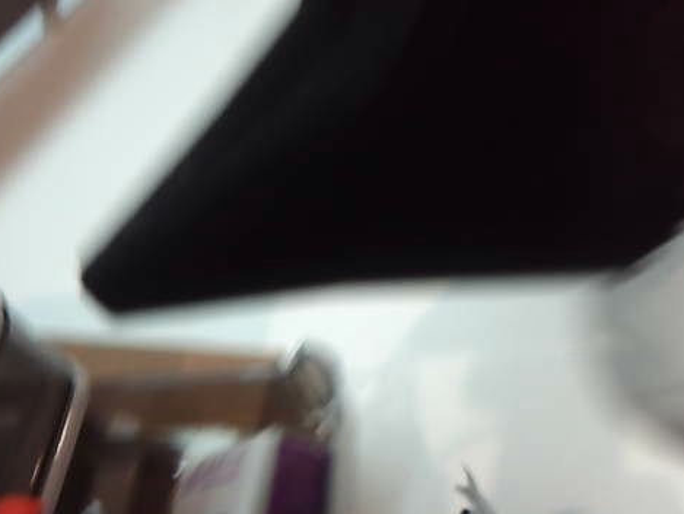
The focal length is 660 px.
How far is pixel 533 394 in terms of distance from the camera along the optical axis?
329 mm

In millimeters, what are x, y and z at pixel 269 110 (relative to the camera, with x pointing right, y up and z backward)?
(-9, 19, -85)

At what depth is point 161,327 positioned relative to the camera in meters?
0.409

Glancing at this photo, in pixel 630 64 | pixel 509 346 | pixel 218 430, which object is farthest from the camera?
pixel 509 346

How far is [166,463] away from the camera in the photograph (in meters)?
0.259

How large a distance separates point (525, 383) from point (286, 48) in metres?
0.281

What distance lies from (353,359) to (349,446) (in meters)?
0.048

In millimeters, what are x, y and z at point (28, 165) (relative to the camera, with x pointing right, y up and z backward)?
(-248, 72, -528)

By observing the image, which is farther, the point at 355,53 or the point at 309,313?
the point at 309,313

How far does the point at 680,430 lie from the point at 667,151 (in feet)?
0.860

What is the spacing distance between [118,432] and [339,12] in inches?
8.94

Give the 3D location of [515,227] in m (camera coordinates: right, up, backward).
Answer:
(0.024, 0.004, -0.093)

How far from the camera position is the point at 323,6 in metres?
0.087

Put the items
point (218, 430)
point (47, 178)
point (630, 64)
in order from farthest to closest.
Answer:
point (47, 178)
point (218, 430)
point (630, 64)

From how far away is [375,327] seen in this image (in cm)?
37.2

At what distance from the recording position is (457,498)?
311 millimetres

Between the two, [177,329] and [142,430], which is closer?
[142,430]

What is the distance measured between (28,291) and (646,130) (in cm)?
44.9

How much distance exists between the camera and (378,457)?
1.088ft

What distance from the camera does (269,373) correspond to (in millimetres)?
272

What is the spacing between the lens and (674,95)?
3.07 inches

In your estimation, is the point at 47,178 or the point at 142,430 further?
the point at 47,178

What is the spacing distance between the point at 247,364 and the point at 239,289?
0.187 metres
